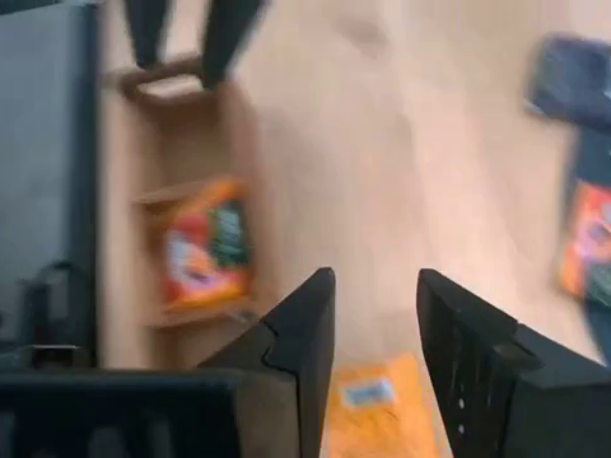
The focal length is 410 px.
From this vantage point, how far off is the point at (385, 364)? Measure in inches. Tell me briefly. Roughly 10.0 in.
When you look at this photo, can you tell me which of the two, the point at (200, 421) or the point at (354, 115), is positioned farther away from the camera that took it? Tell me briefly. The point at (354, 115) lies farther out.
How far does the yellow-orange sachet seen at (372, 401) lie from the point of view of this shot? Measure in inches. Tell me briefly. It's 9.8 in away.
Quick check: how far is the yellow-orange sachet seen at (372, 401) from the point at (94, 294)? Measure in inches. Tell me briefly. I get 8.1 in.
